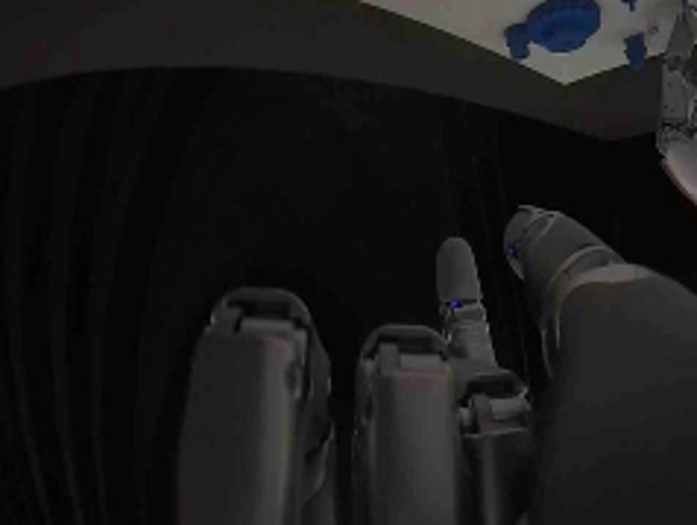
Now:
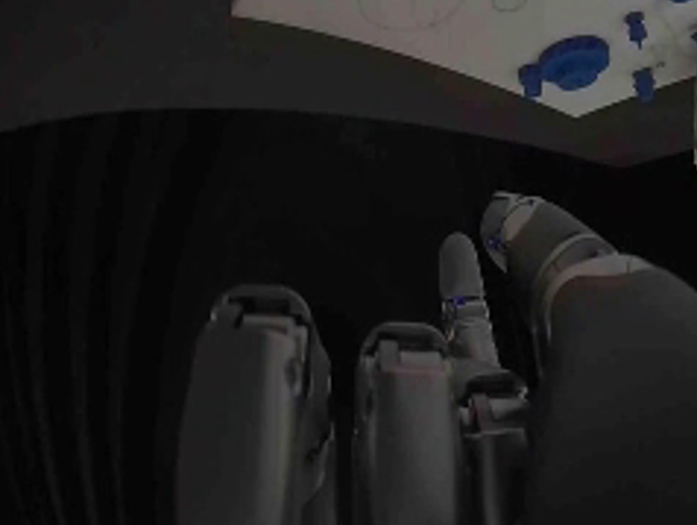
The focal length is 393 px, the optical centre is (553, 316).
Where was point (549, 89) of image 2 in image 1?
[536, 52]
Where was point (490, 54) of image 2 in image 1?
[474, 11]
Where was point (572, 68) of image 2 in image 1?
[561, 30]
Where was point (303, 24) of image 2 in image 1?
out of view
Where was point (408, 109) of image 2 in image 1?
[389, 70]
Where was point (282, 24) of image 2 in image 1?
out of view
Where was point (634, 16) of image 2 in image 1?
out of view
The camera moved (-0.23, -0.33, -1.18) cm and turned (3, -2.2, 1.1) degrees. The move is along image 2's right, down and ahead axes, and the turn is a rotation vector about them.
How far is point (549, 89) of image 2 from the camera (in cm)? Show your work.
Match in image 1: (536, 52)
Lens distortion: too large to triangulate
Depth by eye ≈ 37.6 cm
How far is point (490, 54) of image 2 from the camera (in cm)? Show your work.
Match in image 1: (474, 11)
Lens distortion: too large to triangulate
Depth by eye ≈ 28.0 cm
